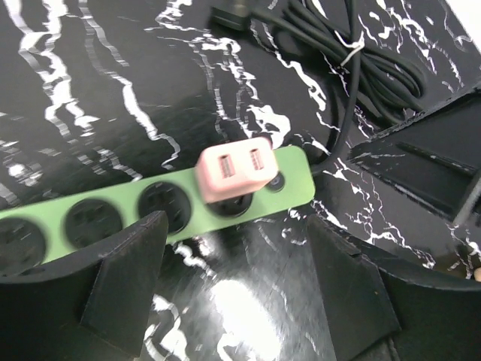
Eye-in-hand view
[request] To push the long green power strip at column 47, row 214 toward the plug at column 233, row 169, should I put my hand on the right or left side of the long green power strip at column 47, row 214, as seen from the camera?
[reply] left
[request] In Hebrew reading order, which of the long green power strip at column 47, row 214 or the plug at column 233, row 169 would be read first?
[reply] the plug
